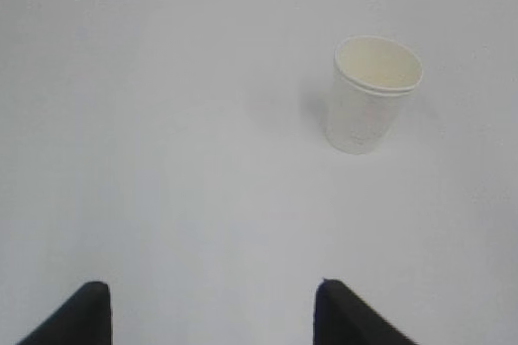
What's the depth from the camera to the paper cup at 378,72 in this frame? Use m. about 0.464 m
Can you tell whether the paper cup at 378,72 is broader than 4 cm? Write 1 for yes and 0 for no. 1
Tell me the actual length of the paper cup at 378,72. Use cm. about 10.3 cm
